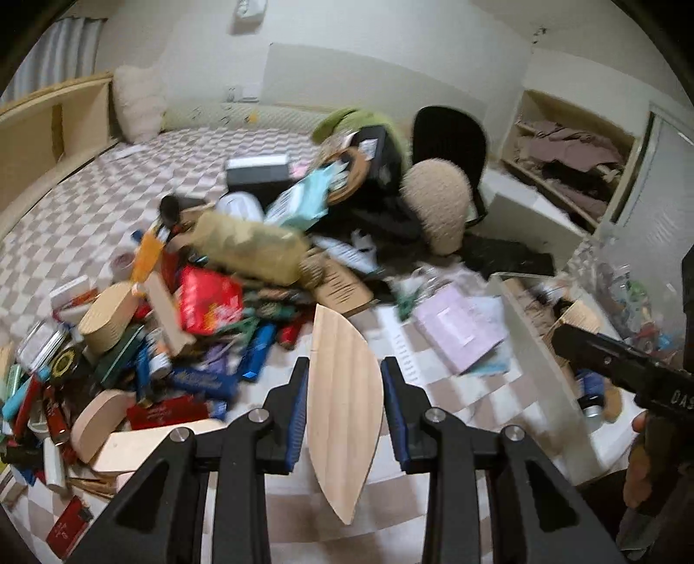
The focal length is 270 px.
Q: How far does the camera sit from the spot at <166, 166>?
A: I'd estimate 49.7 cm.
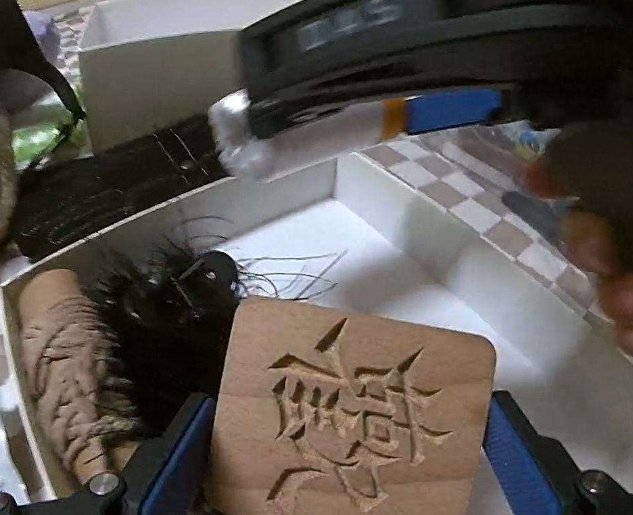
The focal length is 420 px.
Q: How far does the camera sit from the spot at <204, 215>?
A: I'd estimate 27.5 cm.
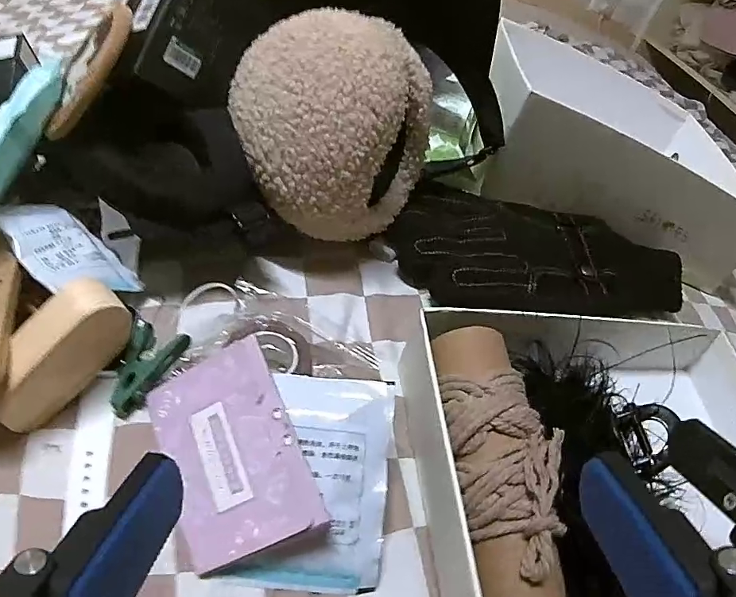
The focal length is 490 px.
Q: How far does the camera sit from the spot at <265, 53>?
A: I'd estimate 26.3 cm.
